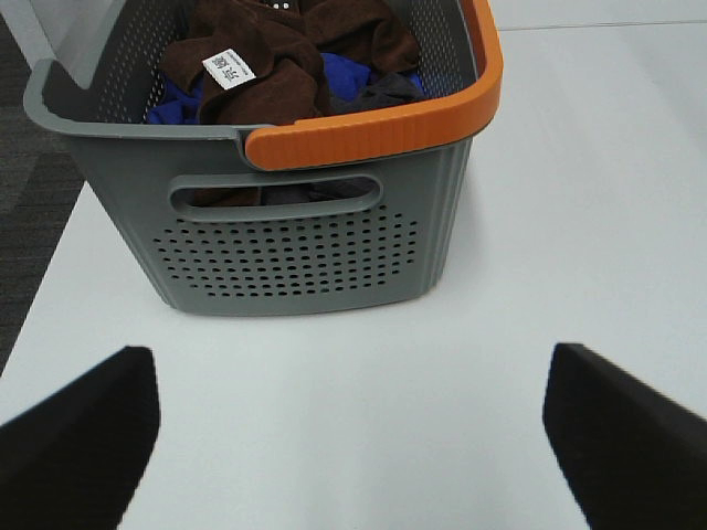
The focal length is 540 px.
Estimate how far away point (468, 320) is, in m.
0.421
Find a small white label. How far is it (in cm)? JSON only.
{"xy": [229, 69], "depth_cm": 41.4}
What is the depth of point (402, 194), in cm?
32.6
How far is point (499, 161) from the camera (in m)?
0.537
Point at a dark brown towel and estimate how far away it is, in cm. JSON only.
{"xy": [277, 61], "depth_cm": 43.7}
